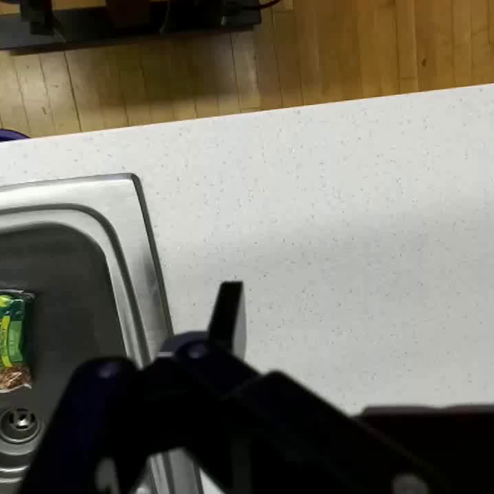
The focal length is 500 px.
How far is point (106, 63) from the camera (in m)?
1.234
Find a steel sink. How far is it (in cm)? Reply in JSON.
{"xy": [115, 199], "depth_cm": 48.1}
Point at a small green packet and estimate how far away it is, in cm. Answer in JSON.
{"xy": [7, 339], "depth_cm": 58.6}
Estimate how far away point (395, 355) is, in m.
0.602
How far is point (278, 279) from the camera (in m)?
0.544
